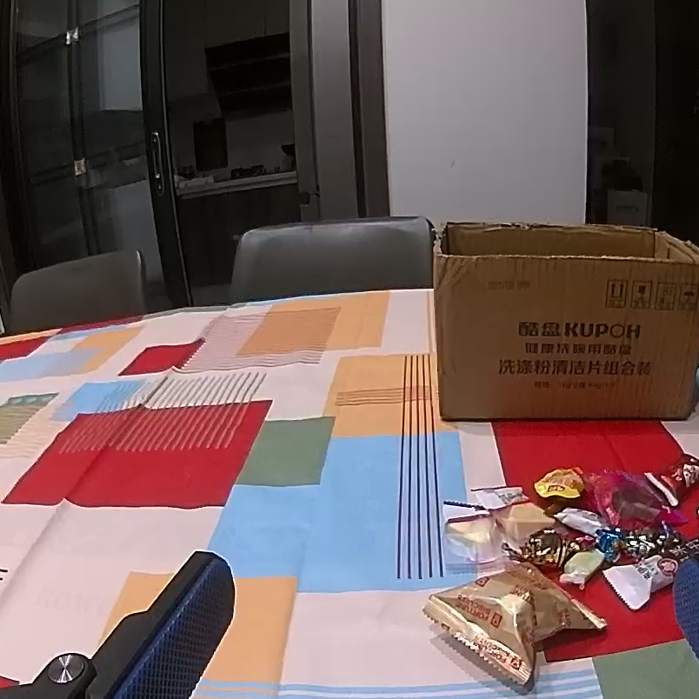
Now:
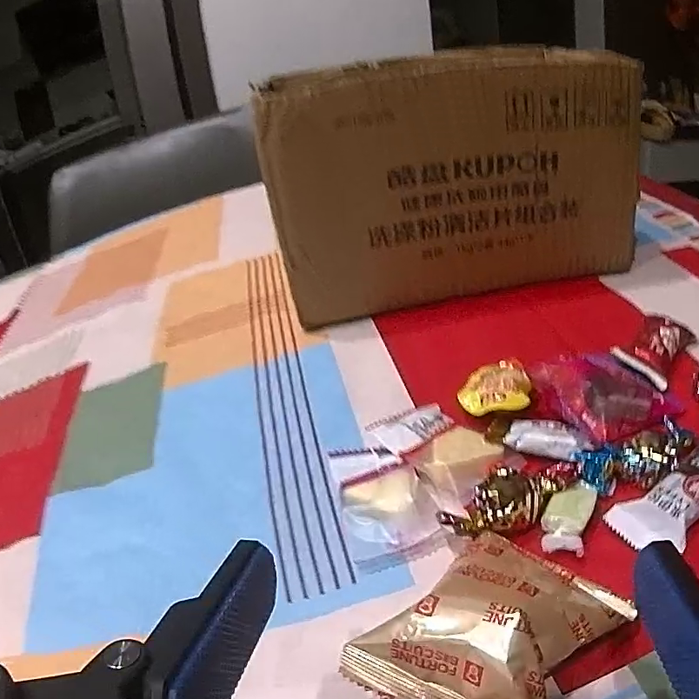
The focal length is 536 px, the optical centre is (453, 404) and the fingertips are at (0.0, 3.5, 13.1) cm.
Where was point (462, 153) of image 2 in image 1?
[572, 318]
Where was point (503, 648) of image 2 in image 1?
[516, 608]
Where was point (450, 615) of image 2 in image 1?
[493, 588]
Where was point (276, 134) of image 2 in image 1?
[448, 282]
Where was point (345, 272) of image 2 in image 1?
[478, 386]
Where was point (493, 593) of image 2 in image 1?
[518, 582]
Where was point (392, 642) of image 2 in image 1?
[456, 598]
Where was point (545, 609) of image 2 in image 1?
[545, 598]
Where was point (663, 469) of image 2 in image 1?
[652, 551]
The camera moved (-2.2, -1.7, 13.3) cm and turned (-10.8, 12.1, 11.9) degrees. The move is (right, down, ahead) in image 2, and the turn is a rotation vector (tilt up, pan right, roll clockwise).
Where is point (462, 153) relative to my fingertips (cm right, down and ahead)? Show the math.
Match in image 1: (572, 318)
Lens distortion: too large to triangulate
Depth ≈ 28.0 cm
Right of the camera ≈ 0.5 cm
Down from the camera ≈ -14.2 cm
Offset = (right, down, depth) − fingertips = (0.5, -14.2, 28.0) − (0.0, 3.5, 13.1) = (0.5, -17.7, 14.9) cm
If I closed now, would that point be between the fingertips? no
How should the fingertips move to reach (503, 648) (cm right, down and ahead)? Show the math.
Match in image 1: (516, 608)
Lens distortion: significant, but it mostly cancels in the depth
Corrected for the turn = (516, 608) rotated by (10.8, -12.1, -11.9) degrees = (431, 493)
Disparity in y = 493 − 648 = -155 px
Pixels from centre = 493 − 404 = 89 px
Depth = (focal length × move down − pixels from centre × move ahead) ÷ disparity = (536 × (-1.7) − 89 × 13.3) ÷ (-155) = (-911.2 − 1183.7) ÷ (-155) = -2094.9 ÷ (-155) = 13.5 cm
Right of the camera ≈ 1.4 cm
Down from the camera ≈ 6.7 cm
Offset = (right, down, depth) − fingertips = (1.4, 6.7, 13.5) − (0.0, 3.5, 13.1) = (1.4, 3.2, 0.4) cm
If I closed now, would that point be between the fingertips? no
